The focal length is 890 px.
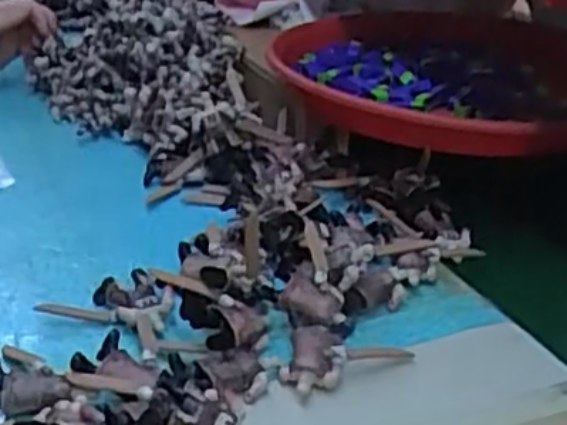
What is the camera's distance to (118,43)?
831 mm

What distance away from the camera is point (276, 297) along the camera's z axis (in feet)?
1.730

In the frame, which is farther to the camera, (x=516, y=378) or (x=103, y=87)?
(x=103, y=87)

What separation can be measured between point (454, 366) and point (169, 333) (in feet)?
0.561

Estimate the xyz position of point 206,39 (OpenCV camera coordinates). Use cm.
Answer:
(-7.0, -15.9, 82.5)

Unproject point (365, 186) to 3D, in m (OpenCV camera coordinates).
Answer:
(0.062, -0.019, 0.668)

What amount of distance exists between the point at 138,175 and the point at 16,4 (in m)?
0.277

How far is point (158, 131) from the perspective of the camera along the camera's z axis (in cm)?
73.7

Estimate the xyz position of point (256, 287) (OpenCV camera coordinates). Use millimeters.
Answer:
(-16, 45, 526)

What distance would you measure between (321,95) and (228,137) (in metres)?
0.090

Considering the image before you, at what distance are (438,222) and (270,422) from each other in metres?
0.235

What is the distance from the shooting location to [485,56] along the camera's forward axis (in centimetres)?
75.4

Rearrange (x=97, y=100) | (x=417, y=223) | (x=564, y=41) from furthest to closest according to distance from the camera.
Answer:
(x=97, y=100) > (x=564, y=41) > (x=417, y=223)

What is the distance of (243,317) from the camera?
50.4cm

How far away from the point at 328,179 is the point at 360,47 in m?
0.127

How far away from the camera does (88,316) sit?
21.09 inches

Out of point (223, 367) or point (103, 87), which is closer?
point (223, 367)

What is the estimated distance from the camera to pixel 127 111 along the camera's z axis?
30.43 inches

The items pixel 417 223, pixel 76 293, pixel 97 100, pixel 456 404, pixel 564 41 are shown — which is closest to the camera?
pixel 456 404

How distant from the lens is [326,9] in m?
0.870

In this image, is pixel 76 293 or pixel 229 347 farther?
pixel 76 293

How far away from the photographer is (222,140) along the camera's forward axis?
0.687 metres

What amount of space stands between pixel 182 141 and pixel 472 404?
33.8cm
